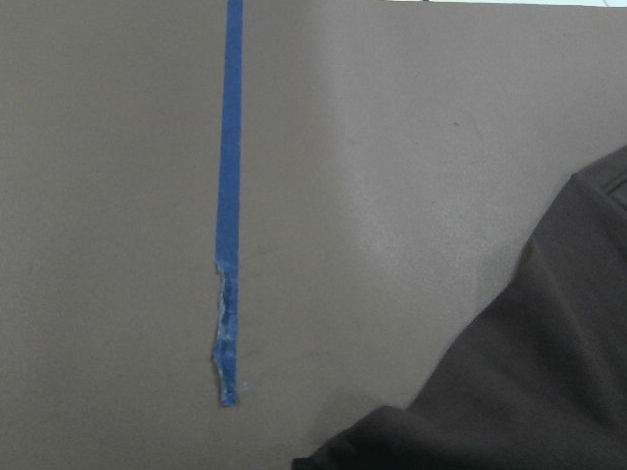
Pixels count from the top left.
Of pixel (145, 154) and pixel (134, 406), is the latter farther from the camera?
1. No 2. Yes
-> 1.
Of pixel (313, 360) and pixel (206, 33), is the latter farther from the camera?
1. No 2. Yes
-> 2.
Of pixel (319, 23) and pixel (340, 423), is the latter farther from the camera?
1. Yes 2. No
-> 2.
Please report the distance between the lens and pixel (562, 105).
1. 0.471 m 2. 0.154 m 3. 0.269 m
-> 3.
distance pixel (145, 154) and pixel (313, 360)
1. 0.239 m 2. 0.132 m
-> 2.
